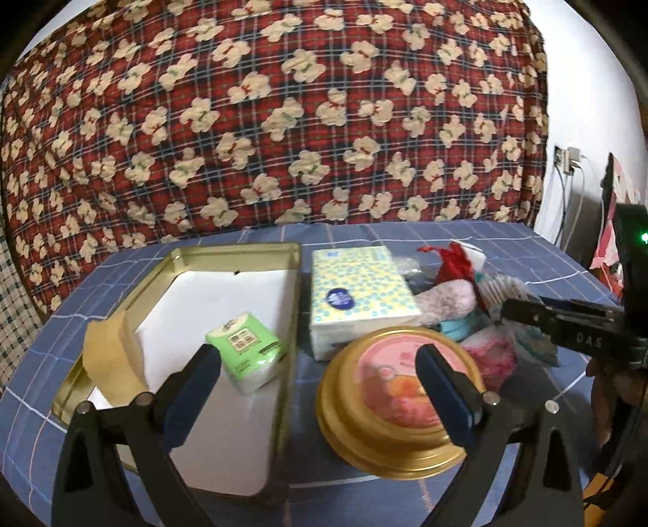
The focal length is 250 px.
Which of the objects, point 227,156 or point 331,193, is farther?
point 331,193

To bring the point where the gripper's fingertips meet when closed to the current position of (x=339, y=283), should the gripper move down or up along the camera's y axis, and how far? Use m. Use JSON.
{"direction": "up", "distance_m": 0.029}

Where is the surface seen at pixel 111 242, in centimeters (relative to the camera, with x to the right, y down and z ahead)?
(-52.4, -8.9, 46.7)

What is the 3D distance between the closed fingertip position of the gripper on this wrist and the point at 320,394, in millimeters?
41

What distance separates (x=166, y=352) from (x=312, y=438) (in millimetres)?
166

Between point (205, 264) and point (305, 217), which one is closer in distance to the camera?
point (205, 264)

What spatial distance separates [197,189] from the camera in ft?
1.393

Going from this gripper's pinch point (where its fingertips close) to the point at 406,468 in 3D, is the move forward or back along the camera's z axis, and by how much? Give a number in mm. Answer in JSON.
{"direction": "back", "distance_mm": 35}

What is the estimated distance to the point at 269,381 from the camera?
0.187 m

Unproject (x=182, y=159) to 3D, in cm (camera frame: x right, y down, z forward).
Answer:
(-25.8, -22.4, 38.4)

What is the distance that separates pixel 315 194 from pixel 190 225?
0.272 meters

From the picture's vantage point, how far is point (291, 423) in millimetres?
160

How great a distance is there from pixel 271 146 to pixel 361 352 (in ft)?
1.309

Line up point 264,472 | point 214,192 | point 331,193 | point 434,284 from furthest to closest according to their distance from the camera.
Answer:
point 331,193, point 214,192, point 434,284, point 264,472

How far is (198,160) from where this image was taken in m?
0.392

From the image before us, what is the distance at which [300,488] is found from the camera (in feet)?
0.379

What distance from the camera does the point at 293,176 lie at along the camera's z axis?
1.470 feet

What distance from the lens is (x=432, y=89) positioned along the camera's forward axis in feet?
1.221

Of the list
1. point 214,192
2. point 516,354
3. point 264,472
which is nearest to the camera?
point 264,472

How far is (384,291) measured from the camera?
212 mm

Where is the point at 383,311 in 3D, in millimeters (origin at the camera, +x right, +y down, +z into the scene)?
(53, 28, 191)

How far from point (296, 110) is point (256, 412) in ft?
1.487

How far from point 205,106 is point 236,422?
1.557 feet

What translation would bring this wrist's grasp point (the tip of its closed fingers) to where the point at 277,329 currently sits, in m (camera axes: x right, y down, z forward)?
(-0.040, 0.017, 0.111)

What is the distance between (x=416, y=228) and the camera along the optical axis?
0.496 meters

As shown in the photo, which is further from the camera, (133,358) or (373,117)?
(373,117)

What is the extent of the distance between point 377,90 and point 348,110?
79 mm
